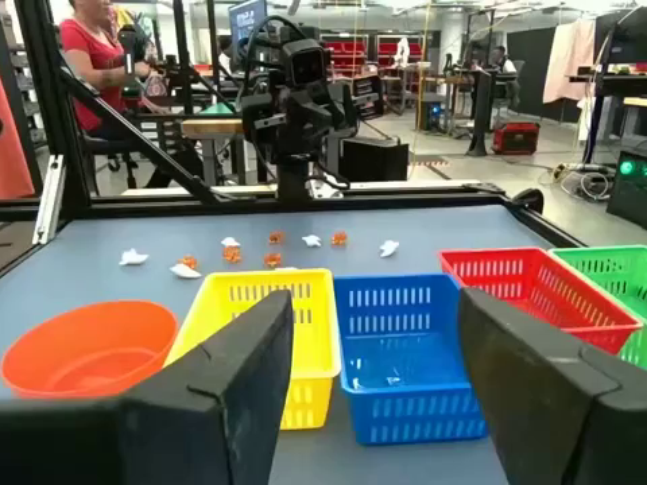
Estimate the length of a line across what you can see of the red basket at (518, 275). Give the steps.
Physical span: about 16.8 cm
Edge pixels: (463, 250), (638, 329)
Span in pixels = sqrt((638 - 463)^2 + (329 - 250)^2) = 192 px
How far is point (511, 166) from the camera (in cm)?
422.4
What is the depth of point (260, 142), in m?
0.57
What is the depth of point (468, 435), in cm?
28.8
